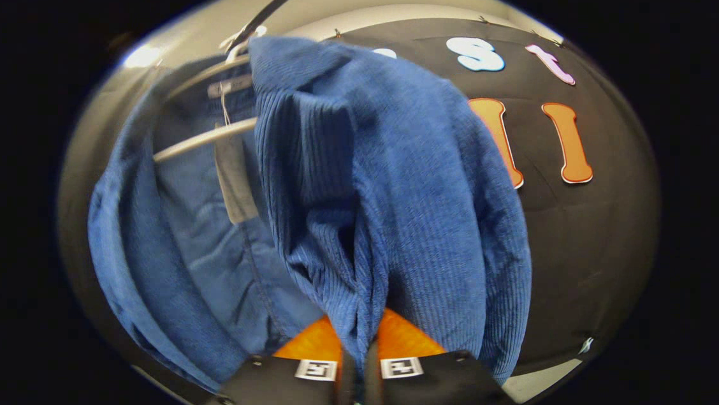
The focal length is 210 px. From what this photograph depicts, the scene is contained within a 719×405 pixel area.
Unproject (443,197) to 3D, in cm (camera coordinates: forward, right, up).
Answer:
(10.5, 4.6, 0.4)

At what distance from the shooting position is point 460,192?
0.352 ft

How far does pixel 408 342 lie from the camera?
7.4cm

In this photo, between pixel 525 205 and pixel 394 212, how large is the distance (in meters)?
0.602

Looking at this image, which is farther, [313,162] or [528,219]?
[528,219]

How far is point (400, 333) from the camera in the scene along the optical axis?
83 millimetres

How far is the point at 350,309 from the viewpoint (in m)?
0.094

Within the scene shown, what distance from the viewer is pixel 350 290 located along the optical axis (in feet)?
0.333

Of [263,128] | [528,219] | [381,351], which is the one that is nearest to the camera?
[381,351]

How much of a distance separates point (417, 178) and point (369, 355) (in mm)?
103

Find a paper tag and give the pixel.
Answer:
[232,180]

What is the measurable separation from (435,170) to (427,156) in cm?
1.0

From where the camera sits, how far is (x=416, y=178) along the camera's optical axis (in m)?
0.107

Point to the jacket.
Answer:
(392,173)

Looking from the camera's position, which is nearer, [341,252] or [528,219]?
[341,252]

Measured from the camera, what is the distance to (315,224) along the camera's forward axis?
0.109 metres

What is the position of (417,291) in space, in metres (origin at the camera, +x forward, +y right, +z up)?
(0.102, 0.033, -0.057)

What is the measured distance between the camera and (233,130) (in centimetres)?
12.5

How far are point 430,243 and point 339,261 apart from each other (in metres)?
0.050
